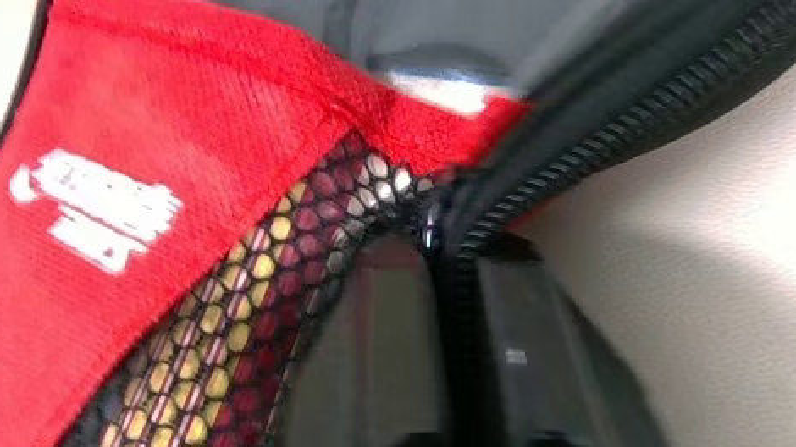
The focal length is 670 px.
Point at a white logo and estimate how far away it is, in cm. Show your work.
Location: (114, 215)
Edge pixels: (65, 245), (111, 169)
Size in pixels = sqrt((111 - 65)**2 + (245 - 169)**2) = 89 px
True size ~ 1.4 cm
Distance from the camera = focal length * true size / size in pixels = 670 * 1.4 / 89 = 10.5 cm
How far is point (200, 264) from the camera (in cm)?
9.4
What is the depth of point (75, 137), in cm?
11.6
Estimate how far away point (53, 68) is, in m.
0.13
